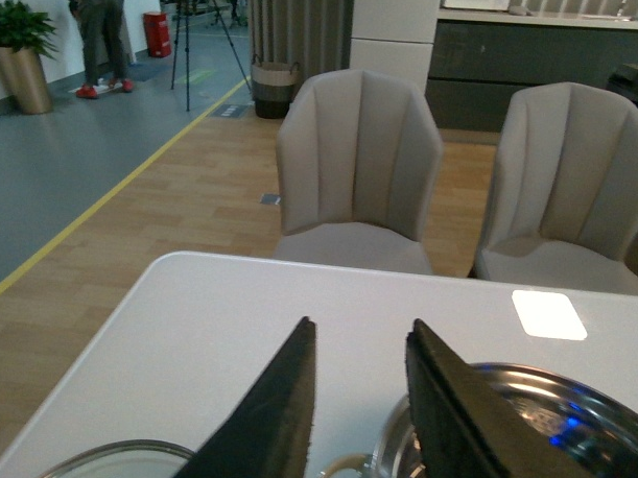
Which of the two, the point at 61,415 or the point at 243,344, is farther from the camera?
the point at 243,344

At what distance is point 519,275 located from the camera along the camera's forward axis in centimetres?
119.7

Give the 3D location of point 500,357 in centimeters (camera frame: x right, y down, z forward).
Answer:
(24.4, 15.9, 55.4)

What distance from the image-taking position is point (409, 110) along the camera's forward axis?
1201mm

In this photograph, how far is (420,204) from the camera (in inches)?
49.38

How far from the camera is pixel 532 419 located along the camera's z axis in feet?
1.128

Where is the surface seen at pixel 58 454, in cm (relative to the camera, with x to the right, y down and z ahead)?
(-26.3, 21.8, 41.7)

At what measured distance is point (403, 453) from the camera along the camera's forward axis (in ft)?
0.960

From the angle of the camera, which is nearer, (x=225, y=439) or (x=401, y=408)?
(x=225, y=439)

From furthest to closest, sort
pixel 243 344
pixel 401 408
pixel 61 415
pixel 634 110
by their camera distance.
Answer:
pixel 634 110 → pixel 243 344 → pixel 61 415 → pixel 401 408

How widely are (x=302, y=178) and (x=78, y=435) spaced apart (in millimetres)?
958

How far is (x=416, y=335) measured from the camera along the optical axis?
0.093 m

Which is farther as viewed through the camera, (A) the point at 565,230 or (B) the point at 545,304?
(A) the point at 565,230

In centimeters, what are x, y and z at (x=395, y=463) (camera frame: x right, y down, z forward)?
(5.2, 15.4, 28.2)

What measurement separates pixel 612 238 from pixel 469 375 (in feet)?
4.804

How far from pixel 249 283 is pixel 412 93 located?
32.30 inches

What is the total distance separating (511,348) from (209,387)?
0.404m

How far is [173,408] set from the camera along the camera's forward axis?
0.471 meters

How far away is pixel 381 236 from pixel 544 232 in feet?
1.767

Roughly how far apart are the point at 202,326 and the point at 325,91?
0.873m

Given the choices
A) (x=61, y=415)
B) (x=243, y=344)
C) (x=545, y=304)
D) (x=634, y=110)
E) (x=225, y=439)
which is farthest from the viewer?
(x=634, y=110)

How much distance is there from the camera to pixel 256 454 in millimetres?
59

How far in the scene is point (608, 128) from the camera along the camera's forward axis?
3.881ft
